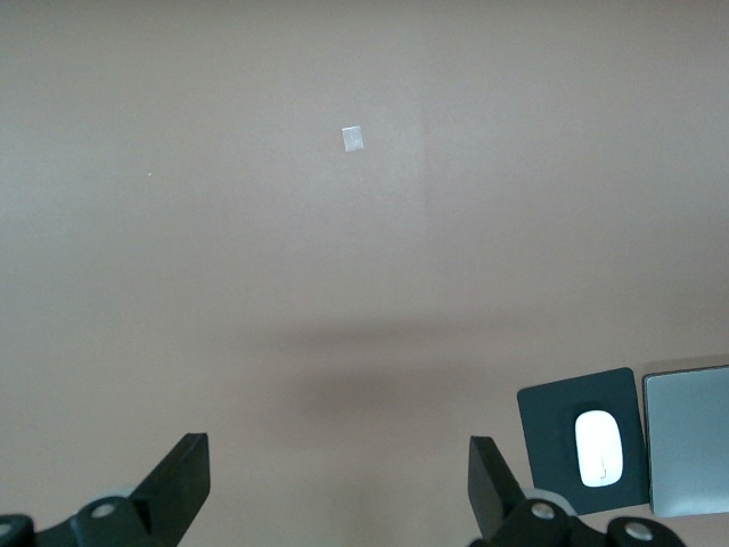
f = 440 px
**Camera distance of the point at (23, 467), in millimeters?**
663 mm

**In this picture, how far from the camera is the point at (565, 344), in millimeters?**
605 mm

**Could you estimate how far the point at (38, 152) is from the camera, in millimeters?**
594 mm

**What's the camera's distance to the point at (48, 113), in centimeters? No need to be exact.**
59 cm

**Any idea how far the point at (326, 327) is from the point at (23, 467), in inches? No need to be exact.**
20 in

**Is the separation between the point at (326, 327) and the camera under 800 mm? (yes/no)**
yes

